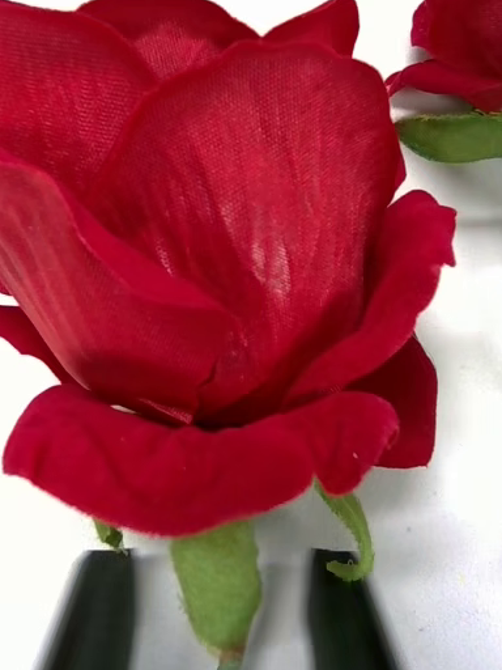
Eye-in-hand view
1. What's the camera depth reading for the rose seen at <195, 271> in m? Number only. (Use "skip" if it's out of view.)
0.06
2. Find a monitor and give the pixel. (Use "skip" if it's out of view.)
skip
